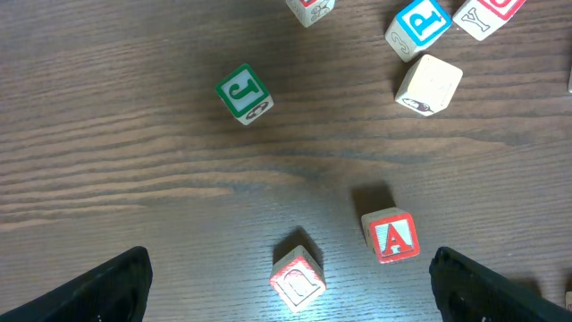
Suppose two grippers wait at opposite side edges of the image. Which one, right or left, has the longer reach to the cube at (x=422, y=21)? -> left
As the camera sees it, are both 'the gripper isn't right of the cube at (x=422, y=21)' and 'the cube at (x=422, y=21) isn't left of the gripper' true? -> yes
